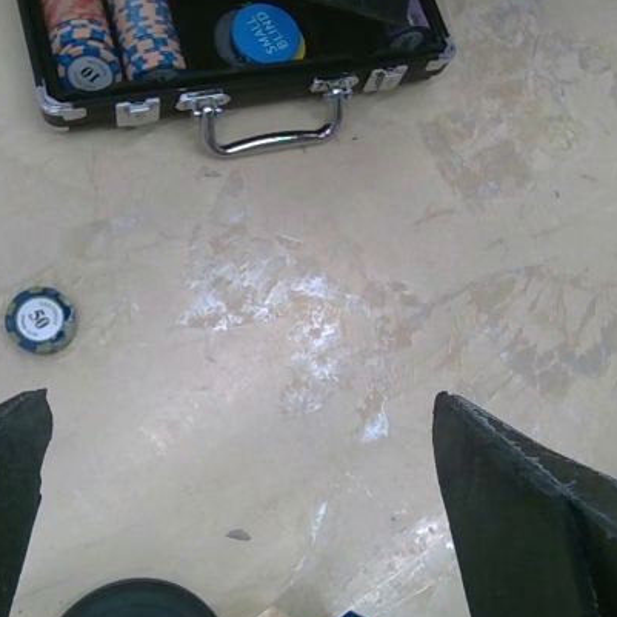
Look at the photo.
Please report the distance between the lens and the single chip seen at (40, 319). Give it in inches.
approx. 15.4 in
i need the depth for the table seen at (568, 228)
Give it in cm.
approx. 51.2 cm
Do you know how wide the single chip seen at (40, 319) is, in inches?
approx. 1.6 in
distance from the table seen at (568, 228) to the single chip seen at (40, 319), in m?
approx. 0.392 m
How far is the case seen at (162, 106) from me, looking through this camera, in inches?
approx. 17.1 in
